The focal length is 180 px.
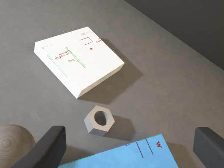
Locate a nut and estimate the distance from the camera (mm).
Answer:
(103, 116), 282 mm

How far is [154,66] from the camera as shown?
0.443m

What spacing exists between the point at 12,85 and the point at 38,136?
87 mm

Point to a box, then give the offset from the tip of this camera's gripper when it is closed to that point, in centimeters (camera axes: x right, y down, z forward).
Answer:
(78,59), offset (-6.9, -7.5, 20.8)

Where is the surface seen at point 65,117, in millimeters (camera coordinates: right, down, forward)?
(-69, 50, 264)

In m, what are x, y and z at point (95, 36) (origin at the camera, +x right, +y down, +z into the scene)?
(-0.034, -0.100, 0.368)

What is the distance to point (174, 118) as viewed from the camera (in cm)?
36.5

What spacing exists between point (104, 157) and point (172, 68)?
1.082 ft

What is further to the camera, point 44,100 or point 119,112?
point 119,112

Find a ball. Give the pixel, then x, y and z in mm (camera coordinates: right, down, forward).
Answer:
(2, 146), at (-100, 58, 160)

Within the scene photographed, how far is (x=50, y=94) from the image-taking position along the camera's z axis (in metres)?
0.274

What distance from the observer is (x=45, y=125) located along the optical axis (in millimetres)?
244

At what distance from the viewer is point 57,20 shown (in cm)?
38.2

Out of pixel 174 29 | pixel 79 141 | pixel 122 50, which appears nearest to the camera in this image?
pixel 79 141

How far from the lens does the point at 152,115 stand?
0.343 meters

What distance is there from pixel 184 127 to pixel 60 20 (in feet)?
1.156

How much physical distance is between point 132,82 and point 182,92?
145mm

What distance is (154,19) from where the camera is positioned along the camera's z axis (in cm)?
59.4

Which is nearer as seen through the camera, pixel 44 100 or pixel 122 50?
pixel 44 100

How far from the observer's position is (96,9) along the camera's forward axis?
48.0 centimetres
